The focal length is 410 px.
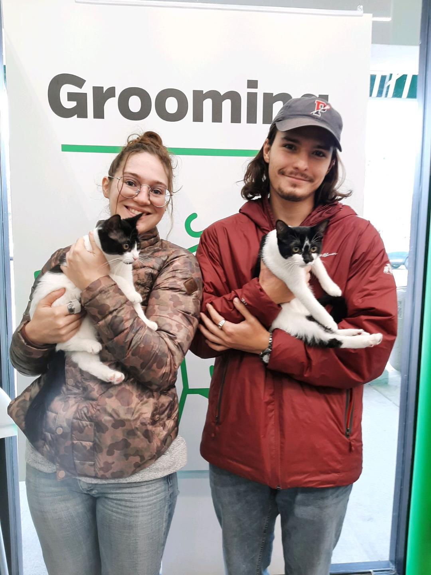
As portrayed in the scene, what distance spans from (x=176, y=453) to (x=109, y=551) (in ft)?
1.05

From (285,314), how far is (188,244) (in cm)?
72

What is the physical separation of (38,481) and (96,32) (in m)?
1.60

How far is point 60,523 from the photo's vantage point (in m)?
1.14

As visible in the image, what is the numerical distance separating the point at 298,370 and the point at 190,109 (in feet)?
3.77

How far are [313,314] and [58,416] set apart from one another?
767mm

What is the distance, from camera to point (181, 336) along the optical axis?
43.0 inches

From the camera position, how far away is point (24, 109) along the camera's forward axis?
5.20 feet

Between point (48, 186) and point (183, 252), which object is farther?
point (48, 186)

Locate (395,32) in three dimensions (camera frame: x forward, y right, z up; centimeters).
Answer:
(179, 79, 112)

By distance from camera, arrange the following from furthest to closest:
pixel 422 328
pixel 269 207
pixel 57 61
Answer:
pixel 422 328, pixel 57 61, pixel 269 207

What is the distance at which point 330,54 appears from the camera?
165 cm

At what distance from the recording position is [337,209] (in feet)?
4.02

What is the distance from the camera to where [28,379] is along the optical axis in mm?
1704

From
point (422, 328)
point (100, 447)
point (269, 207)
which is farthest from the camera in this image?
point (422, 328)

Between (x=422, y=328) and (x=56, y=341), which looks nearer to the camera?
(x=56, y=341)

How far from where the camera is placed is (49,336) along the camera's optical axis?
1.10 metres

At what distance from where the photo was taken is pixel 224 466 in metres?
1.25

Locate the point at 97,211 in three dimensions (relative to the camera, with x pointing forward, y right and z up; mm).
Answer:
(1657, -480, 312)

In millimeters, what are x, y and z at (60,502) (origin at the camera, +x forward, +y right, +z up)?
(1128, -431, -596)

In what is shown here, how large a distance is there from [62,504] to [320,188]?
1.19 metres

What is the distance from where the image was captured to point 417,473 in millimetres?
2002

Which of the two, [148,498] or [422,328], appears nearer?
[148,498]
